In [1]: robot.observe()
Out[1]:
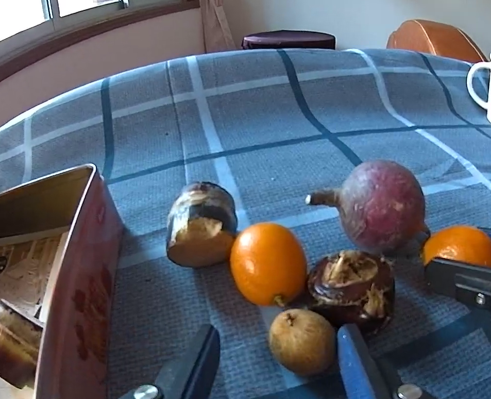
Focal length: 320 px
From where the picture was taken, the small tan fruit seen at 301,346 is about 109 mm away.
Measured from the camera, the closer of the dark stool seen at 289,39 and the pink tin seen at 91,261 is the pink tin.
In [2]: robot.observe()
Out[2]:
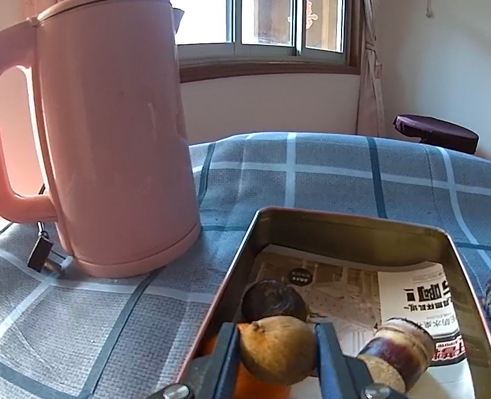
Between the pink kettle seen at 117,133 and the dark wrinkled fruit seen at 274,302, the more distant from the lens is the pink kettle.
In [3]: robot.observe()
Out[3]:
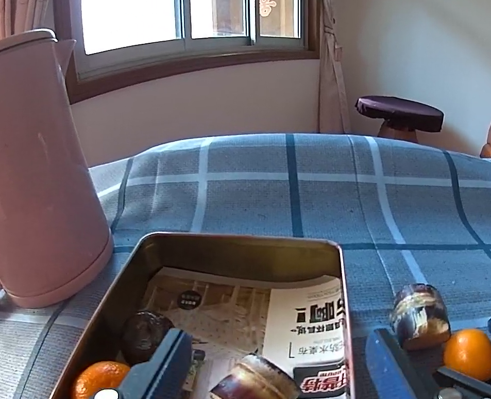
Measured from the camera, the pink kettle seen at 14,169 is 203 mm away.
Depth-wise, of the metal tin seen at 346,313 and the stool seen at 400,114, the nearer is the metal tin.
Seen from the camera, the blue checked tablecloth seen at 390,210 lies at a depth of 334 mm.
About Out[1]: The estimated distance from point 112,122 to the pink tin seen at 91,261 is 217 mm.
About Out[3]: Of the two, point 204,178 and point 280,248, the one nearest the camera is point 280,248.
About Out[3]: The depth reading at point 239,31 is 1640 mm.
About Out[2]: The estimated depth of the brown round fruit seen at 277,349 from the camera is 96 mm.
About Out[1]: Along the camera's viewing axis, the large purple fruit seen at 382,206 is 140 mm out.
